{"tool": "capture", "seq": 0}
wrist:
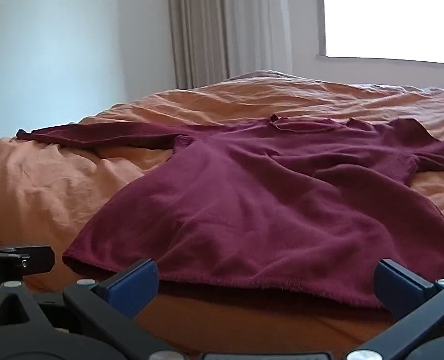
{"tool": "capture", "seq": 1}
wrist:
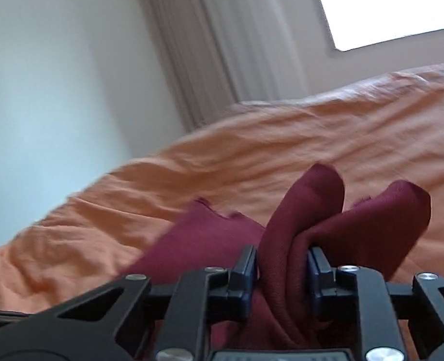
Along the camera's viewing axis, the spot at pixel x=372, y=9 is 96.7 inches out.
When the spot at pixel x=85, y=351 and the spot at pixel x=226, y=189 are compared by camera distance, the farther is the spot at pixel x=226, y=189.
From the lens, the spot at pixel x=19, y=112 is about 70.8 inches away.
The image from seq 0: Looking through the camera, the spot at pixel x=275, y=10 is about 104.8 inches away.
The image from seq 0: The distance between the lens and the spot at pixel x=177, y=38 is 121.0 inches.
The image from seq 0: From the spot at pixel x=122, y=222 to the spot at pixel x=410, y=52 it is 125.4 inches.
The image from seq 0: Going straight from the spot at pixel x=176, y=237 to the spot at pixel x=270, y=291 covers 4.2 inches.
